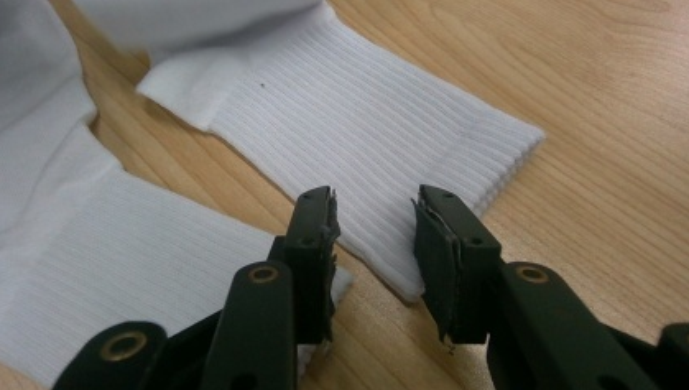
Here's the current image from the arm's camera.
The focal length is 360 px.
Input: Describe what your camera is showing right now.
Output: A black two-fingered gripper is open above white ribbed fabric pieces that look like socks, lying on a wood-grain surface.
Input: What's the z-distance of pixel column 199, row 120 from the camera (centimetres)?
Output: 14.7 centimetres
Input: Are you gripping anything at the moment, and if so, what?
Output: No, it doesn't look like it.
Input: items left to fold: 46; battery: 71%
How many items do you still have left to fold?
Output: 46 items
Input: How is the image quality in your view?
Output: Fairly clear, but a little soft.
